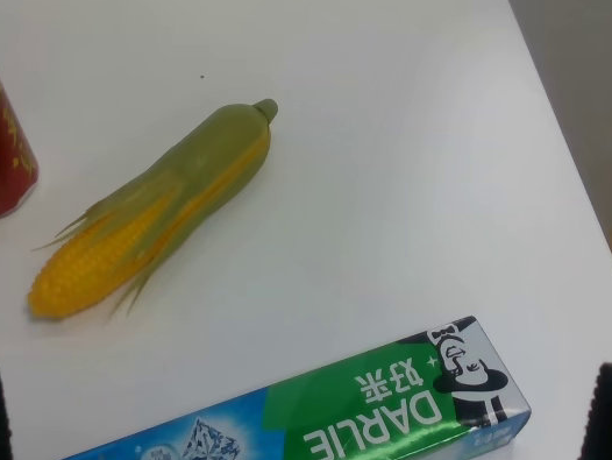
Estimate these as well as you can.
[request] Could you tell me how far apart pixel [129, 262] and the corn located at [149, 213] really are?
[reply] Approximately 3.1 cm
[request] So which is further, pixel [398, 48] or pixel [556, 230]?
[reply] Pixel [398, 48]
[request] is the camera less than 89 cm away from the corn located at [149, 213]
[reply] Yes
[request] Depth estimate for pixel [129, 262], please.
[reply] Approximately 40.8 cm
[request] From where the camera stands, is pixel [285, 14] or pixel [578, 254] closer?
[reply] Pixel [578, 254]
[request] Less than 100 cm from the camera: is that where pixel [171, 92] is?
[reply] Yes
